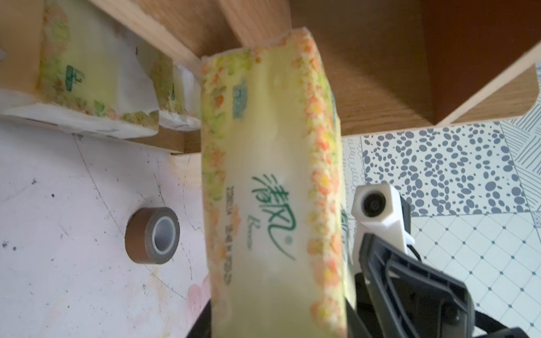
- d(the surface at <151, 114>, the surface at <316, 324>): 0.220 m
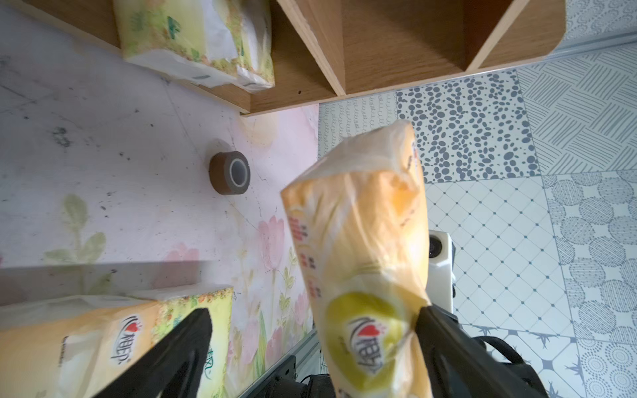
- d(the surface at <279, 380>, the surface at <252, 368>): 0.068 m
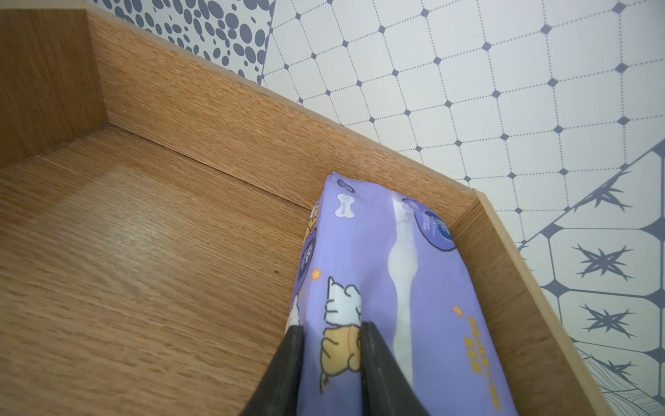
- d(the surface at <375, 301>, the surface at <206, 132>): 0.171 m
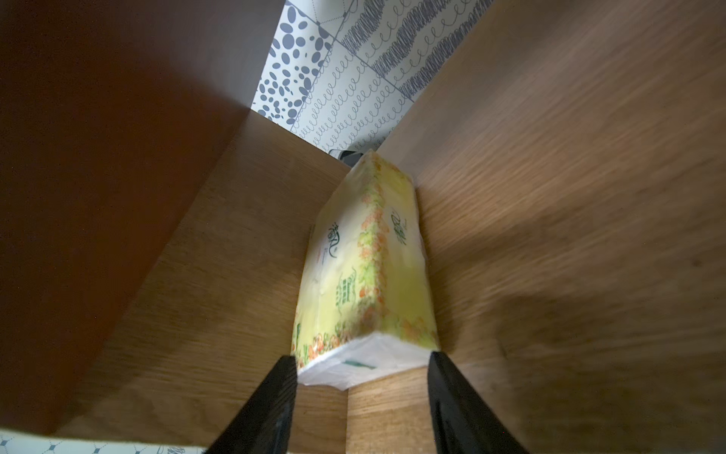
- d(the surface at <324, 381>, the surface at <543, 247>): 0.137 m
